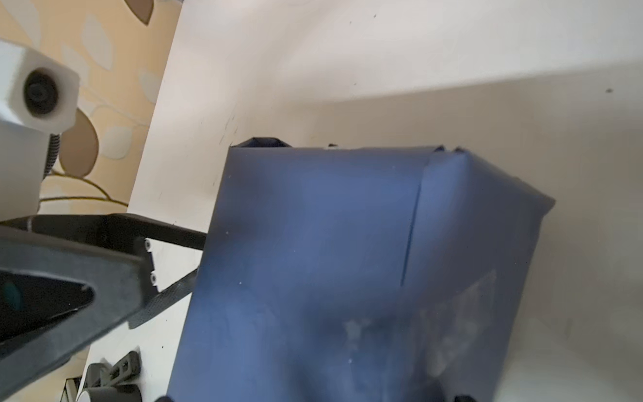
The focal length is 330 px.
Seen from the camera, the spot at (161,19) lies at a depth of 25.4 in.
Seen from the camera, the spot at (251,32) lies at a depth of 14.9 in.
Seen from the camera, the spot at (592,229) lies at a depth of 4.9 in.
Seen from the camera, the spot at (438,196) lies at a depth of 3.5 in.
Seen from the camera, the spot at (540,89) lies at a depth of 5.9 in.
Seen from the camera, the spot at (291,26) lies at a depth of 12.5 in.
